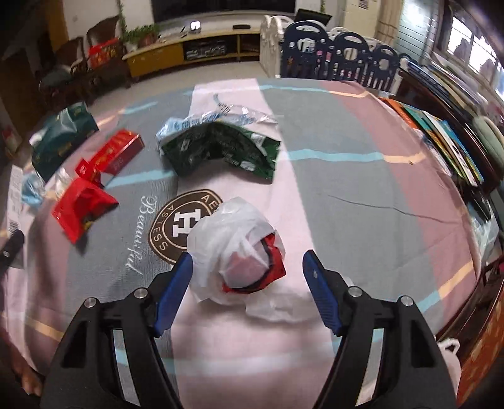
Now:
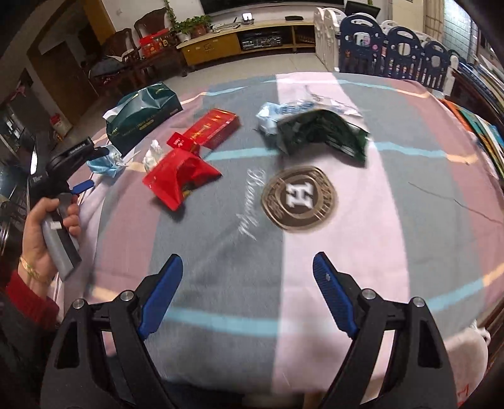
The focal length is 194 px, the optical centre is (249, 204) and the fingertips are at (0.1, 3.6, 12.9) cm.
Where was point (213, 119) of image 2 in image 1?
[118, 141]
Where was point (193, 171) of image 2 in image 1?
[90, 202]
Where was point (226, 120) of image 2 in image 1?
[128, 141]
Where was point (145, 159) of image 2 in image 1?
[56, 189]
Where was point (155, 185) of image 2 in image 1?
[61, 218]
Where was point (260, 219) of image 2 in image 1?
[145, 252]
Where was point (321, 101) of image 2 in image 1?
[230, 111]
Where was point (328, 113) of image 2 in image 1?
[220, 125]
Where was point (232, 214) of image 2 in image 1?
[122, 247]
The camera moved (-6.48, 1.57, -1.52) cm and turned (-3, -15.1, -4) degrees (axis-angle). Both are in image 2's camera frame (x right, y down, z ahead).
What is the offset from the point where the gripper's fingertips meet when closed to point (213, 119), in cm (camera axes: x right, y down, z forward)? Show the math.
Same point in image 1: (118, 141)
Lens distortion: too large to triangulate
Depth ≈ 27.5 cm
Right of the camera ≈ -5.6 cm
Down from the camera ≈ -13.0 cm
Offset = (right, down, depth) − fingertips = (-5.6, -13.0, 27.5) − (0.1, 3.6, 12.9) = (-5.7, -16.6, 14.6) cm
Would the fingertips close on that exact spot? no
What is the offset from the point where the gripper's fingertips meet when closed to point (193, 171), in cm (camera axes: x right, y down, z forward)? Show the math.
Same point in image 1: (90, 202)
Lens distortion: too large to triangulate
Depth ≈ 22.6 cm
Right of the camera ≈ -6.8 cm
Down from the camera ≈ -3.9 cm
Offset = (right, down, depth) − fingertips = (-6.8, -3.9, 22.6) − (0.1, 3.6, 12.9) = (-6.9, -7.5, 9.7) cm
Would the fingertips close on that exact spot? no
